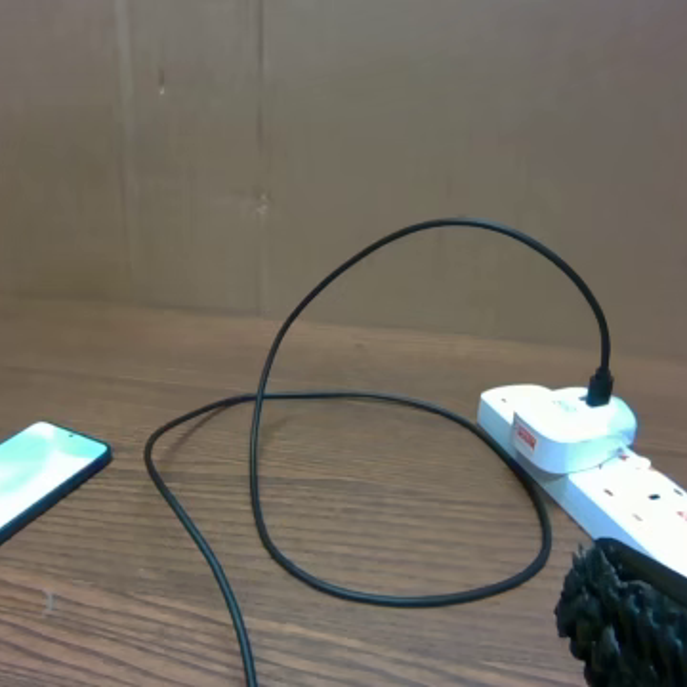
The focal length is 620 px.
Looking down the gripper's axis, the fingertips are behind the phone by twenty-three centimetres.
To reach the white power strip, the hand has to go right.
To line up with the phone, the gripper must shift left.
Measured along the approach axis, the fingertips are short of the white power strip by twenty-four centimetres.
